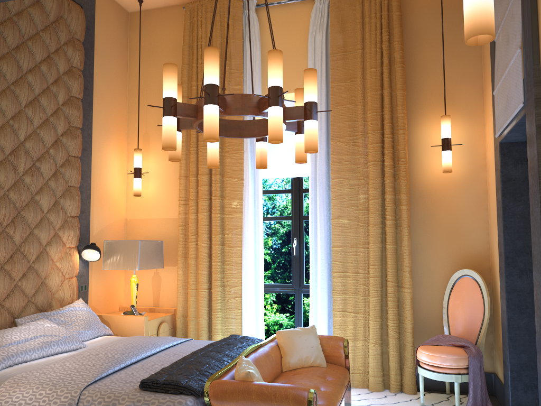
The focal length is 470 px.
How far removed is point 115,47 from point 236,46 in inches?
57.4

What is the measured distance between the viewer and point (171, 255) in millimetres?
5281

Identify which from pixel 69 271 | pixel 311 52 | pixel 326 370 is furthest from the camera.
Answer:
pixel 311 52

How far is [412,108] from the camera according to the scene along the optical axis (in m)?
4.66

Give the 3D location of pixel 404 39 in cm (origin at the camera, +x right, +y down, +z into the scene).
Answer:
(135, -174, 473)

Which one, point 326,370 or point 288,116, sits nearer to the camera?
point 288,116

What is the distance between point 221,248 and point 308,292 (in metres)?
1.06

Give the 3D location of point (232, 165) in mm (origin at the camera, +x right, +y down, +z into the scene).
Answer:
(-402, -501, 4982)

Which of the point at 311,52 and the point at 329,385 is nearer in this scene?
the point at 329,385

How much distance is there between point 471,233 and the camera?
4.43m

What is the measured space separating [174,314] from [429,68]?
3.69 metres

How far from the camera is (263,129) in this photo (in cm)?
336

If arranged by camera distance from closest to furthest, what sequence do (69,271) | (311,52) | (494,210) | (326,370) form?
(326,370) < (494,210) < (69,271) < (311,52)

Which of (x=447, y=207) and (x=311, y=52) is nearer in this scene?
(x=447, y=207)

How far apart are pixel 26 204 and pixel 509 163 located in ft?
13.0

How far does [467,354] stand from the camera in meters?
3.77

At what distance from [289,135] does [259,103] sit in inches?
94.8

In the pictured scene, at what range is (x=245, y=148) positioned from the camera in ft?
16.3

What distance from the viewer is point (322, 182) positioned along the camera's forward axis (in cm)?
471

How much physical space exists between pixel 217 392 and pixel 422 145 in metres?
3.18

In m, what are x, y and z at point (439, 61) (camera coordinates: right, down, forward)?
(1.66, -1.50, 4.62)

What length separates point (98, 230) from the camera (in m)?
5.00

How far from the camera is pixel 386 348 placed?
444 centimetres
